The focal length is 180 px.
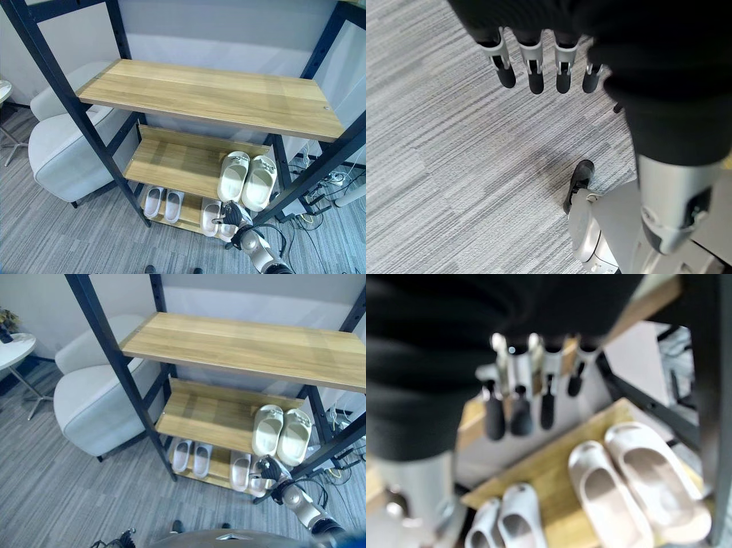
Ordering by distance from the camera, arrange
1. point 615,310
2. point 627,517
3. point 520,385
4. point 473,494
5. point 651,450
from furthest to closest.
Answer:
point 473,494
point 651,450
point 627,517
point 520,385
point 615,310

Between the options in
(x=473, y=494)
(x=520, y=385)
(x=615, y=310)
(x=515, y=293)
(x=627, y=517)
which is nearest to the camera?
(x=515, y=293)

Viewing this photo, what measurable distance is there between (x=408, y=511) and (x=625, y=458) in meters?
0.358

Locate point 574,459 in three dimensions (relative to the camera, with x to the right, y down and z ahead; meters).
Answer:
(0.079, 0.097, 0.430)

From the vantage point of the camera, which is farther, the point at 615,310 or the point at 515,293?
the point at 615,310

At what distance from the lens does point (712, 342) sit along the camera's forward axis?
4.49 inches

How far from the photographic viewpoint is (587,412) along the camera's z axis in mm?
492

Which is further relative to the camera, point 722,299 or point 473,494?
point 473,494

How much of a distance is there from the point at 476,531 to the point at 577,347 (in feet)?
1.647

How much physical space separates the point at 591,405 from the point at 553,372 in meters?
0.356

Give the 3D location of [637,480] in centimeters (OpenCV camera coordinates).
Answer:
(17.4, 11.2, 32.7)

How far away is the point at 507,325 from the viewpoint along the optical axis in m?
0.066

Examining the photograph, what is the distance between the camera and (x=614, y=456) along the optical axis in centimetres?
36.5

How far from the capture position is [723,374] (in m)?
0.123

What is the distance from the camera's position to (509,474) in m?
0.516

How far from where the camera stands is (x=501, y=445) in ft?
1.671

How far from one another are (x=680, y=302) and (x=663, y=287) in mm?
15

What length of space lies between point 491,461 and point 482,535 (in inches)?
7.25

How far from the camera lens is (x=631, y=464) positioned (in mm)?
349

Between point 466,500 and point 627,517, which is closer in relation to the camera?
point 627,517

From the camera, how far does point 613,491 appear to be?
34.1 cm

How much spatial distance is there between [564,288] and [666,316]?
4.75 inches

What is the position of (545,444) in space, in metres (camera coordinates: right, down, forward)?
(0.014, 0.073, 0.521)
